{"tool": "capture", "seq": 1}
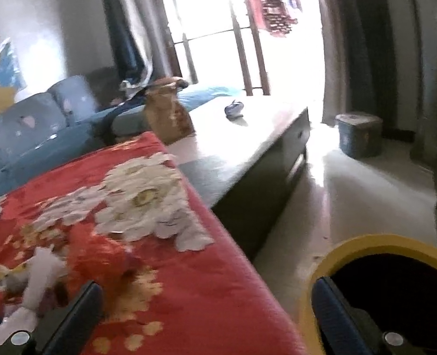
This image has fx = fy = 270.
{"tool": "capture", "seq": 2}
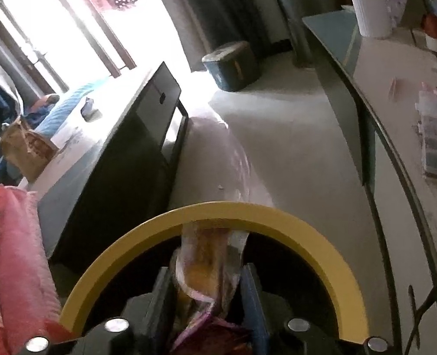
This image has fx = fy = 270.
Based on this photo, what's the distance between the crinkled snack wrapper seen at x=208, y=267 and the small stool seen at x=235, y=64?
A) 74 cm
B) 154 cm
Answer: B) 154 cm
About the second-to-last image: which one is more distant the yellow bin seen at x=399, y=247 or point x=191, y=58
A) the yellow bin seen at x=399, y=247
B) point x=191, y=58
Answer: B) point x=191, y=58
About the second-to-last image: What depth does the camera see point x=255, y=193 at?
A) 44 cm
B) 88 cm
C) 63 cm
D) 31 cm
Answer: B) 88 cm
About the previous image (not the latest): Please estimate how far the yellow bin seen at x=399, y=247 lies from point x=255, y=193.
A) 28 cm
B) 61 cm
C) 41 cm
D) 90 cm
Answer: B) 61 cm
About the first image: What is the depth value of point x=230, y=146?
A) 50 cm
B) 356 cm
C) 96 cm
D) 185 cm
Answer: C) 96 cm
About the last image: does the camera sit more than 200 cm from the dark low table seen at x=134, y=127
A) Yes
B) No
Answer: B) No
